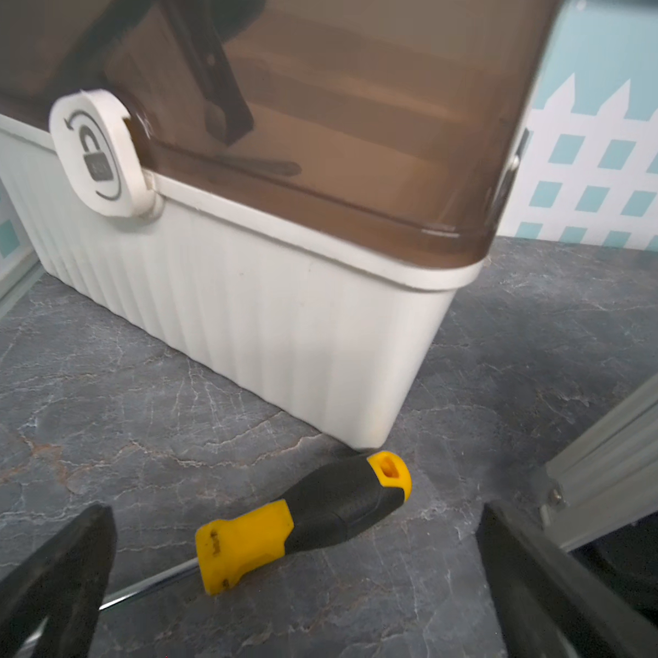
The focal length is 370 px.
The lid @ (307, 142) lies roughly 4.6in from the fingertips.
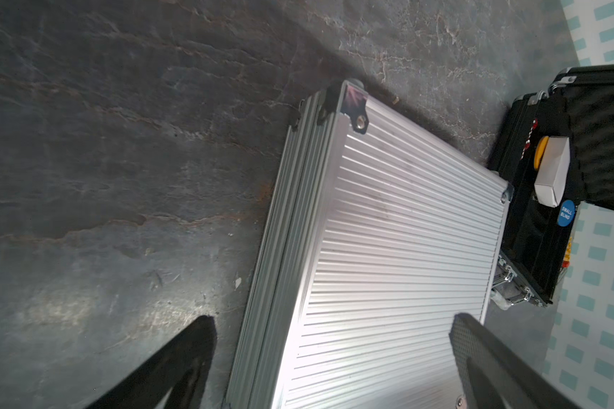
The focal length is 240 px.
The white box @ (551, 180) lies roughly 14.7in from the fingertips.
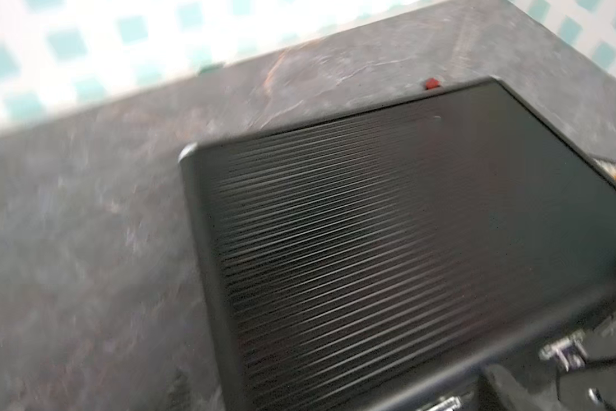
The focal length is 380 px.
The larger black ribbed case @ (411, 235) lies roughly 6.3in from the fingertips.
